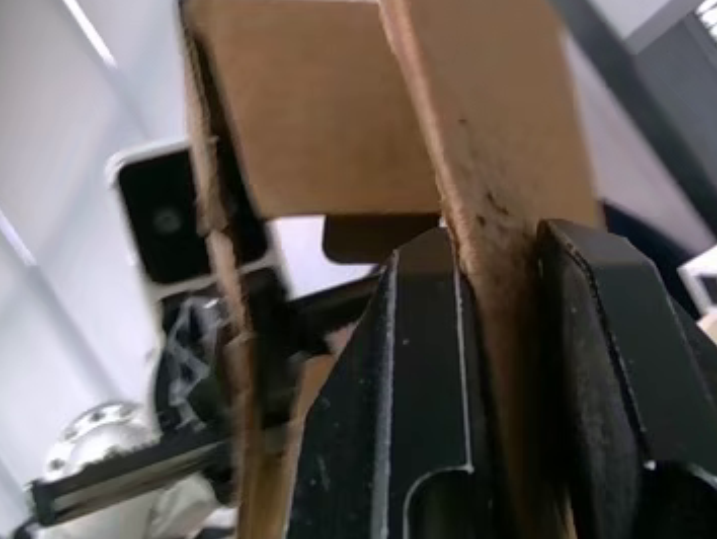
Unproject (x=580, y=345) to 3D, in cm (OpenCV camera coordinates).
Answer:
(2.0, 0.7, 7.2)

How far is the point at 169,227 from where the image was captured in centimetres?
23.5

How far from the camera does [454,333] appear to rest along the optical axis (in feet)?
0.228

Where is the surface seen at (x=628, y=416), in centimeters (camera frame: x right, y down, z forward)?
(2.1, 1.2, 6.1)

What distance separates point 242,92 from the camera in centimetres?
13.0

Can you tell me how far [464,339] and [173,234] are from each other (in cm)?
17.8

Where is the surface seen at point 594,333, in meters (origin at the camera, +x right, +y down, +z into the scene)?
(0.021, 0.006, 0.069)

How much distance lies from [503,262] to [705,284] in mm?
700

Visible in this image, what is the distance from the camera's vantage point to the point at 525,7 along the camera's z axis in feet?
0.404

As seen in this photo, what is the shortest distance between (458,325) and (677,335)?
0.019 metres

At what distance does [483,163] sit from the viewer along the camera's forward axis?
89 millimetres

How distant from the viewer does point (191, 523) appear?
304mm

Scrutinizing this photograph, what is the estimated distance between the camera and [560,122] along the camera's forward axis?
0.121 m

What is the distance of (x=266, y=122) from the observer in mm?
130

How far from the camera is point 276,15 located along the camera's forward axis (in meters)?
0.134

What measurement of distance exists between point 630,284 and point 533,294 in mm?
17
